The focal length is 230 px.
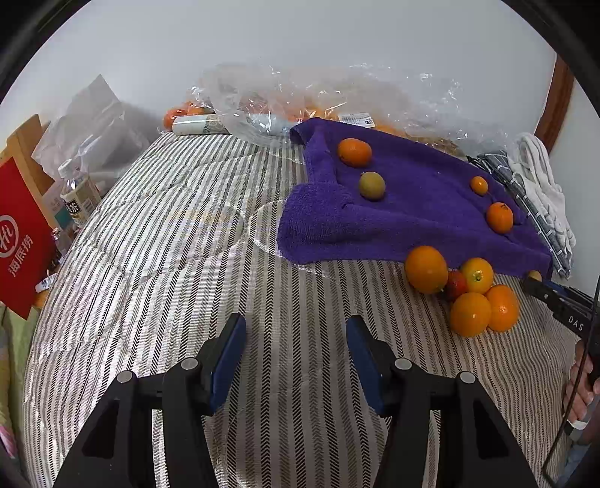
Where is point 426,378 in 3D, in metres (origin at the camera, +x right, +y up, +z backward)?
(0.047, -0.043, -0.066)

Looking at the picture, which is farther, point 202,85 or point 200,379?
point 202,85

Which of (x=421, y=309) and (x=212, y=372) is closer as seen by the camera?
(x=212, y=372)

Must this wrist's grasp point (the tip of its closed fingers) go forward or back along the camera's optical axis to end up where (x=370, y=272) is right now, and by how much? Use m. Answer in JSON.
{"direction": "forward", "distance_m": 0.028}

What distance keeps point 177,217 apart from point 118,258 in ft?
0.201

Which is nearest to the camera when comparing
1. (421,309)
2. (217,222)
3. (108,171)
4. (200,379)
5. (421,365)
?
(200,379)

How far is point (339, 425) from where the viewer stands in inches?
3.64

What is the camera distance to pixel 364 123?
0.318 m

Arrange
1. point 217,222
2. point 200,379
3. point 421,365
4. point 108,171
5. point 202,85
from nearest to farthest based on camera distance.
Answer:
point 200,379 → point 421,365 → point 217,222 → point 202,85 → point 108,171

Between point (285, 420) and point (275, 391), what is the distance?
0.016 meters

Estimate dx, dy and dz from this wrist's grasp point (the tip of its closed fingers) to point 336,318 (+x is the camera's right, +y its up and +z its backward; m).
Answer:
(0.024, 0.000, -0.003)

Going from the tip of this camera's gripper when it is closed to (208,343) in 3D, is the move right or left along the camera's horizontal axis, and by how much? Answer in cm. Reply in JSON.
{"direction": "left", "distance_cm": 3.8}

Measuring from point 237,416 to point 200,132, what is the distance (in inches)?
13.58

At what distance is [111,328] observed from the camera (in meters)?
0.105

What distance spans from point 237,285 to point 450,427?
133 millimetres

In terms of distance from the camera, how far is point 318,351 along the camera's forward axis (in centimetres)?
11.9

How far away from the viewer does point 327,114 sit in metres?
0.315

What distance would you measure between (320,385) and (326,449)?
3.6 cm

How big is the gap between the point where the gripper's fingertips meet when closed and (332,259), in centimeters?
5.3

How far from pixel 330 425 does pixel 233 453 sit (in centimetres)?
5.0

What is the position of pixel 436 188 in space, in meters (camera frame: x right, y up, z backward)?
(0.186, 0.095, -0.256)

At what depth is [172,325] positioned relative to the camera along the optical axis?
11.6 cm

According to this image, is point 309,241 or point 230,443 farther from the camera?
point 309,241

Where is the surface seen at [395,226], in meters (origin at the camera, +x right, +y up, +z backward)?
(0.066, 0.023, -0.144)

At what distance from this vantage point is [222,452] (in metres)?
0.077

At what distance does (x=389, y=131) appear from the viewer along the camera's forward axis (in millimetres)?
318

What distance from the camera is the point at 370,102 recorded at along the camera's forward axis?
321mm
